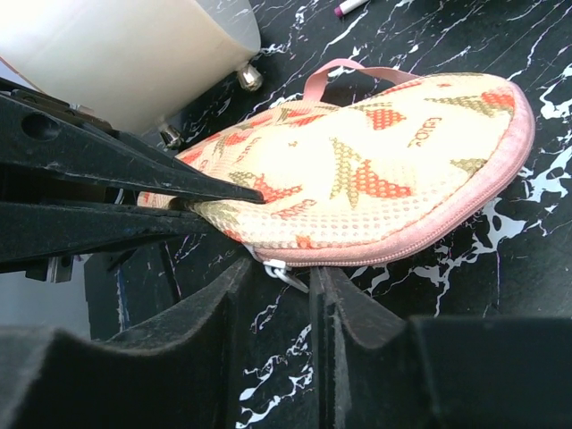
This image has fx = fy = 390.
Between pixel (480, 269) and pixel (103, 257), the object deeper in the scene is pixel (103, 257).
Relative to the camera, pixel (154, 327) sits at a depth of 3.1 in.
Checking pixel (84, 49) against pixel (141, 166), the one with less depth is pixel (141, 166).
Pixel (281, 329) appears at a camera distance of 11.2 in.
Looking through the camera, pixel (56, 222) is about 4.9 in away.
Straight-line distance, pixel (480, 269) to pixel (103, 257): 16.8 in.
